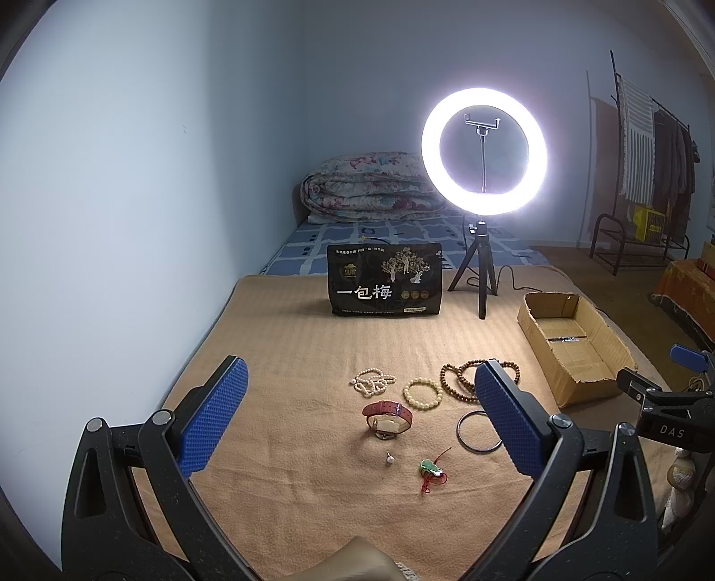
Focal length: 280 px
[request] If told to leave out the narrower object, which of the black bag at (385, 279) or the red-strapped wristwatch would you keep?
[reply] The black bag
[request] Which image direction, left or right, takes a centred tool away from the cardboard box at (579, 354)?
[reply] Left
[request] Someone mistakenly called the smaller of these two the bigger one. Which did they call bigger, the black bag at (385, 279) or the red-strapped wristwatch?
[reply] The red-strapped wristwatch
